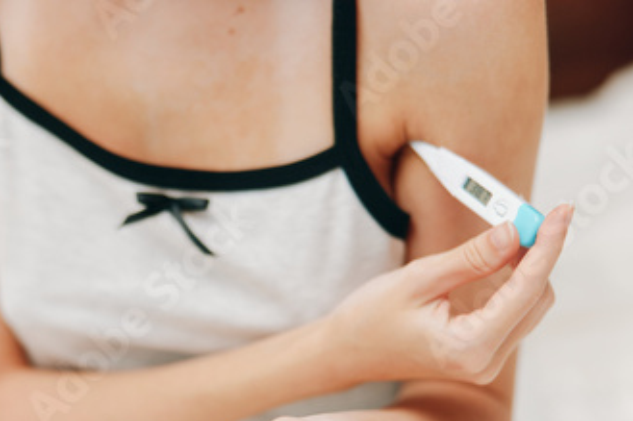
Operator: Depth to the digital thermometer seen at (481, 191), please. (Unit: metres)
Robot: 0.776 m.
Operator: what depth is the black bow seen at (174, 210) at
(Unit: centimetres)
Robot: 86.7 cm.
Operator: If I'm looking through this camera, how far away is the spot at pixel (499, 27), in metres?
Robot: 0.780 m.
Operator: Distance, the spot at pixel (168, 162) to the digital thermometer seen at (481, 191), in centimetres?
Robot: 19.0 cm.
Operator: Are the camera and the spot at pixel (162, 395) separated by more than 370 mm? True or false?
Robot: True.
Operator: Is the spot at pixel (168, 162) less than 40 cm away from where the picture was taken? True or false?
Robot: False.
